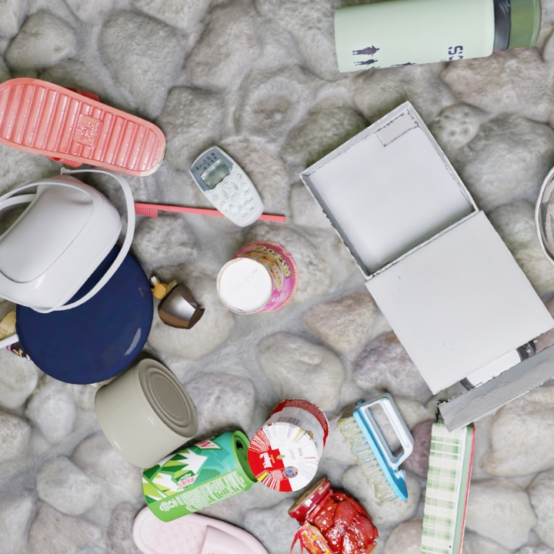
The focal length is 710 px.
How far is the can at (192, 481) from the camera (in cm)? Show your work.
Edges: (143, 495), (248, 451)
True span parallel to the image plane ≈ 15.3 cm
Apparent span = √((248 - 143)² + (495 - 451)²) = 114 px
Distance from the camera = focal length × true span / apparent span = 710 × 15.3 / 114 = 95.3 cm
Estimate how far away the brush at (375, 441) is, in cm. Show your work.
Edges: (357, 402), (407, 496)
True span parallel to the image plane ≈ 13.7 cm
Apparent span = √((407 - 357)² + (496 - 402)²) = 106 px
Distance from the camera = focal length × true span / apparent span = 710 × 13.7 / 106 = 91.8 cm
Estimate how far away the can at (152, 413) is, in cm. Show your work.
Edges: (117, 376), (170, 453)
True span parallel to the image plane ≈ 12.5 cm
Apparent span = √((170 - 117)² + (453 - 376)²) = 93 px
Distance from the camera = focal length × true span / apparent span = 710 × 12.5 / 93 = 95.4 cm
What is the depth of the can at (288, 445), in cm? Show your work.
Edges: (289, 398), (288, 492)
True span parallel to the image plane ≈ 12.0 cm
Apparent span = √((289 - 288)² + (492 - 398)²) = 94 px
Distance from the camera = focal length × true span / apparent span = 710 × 12.0 / 94 = 90.6 cm
